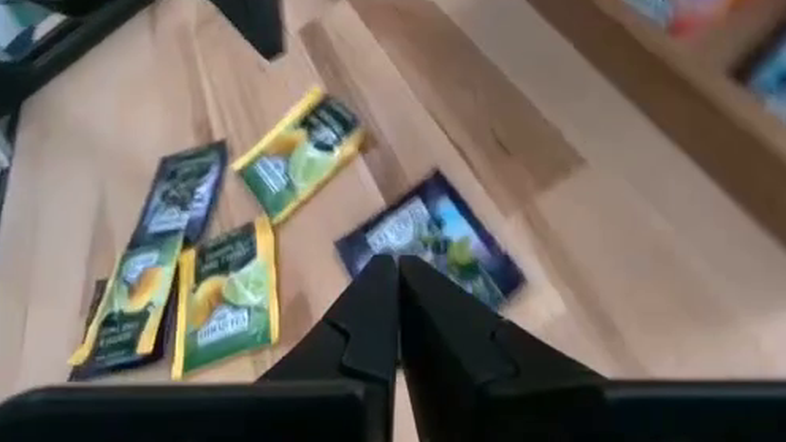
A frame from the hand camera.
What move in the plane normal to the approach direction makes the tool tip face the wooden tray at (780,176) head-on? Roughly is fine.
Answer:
12cm right; 0cm up.
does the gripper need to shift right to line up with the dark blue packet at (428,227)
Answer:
Yes.
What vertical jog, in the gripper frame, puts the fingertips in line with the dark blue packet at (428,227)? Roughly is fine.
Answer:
5cm down.
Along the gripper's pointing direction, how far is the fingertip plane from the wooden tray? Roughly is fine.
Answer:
About 5cm.
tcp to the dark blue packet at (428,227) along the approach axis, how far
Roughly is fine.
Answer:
About 12cm.
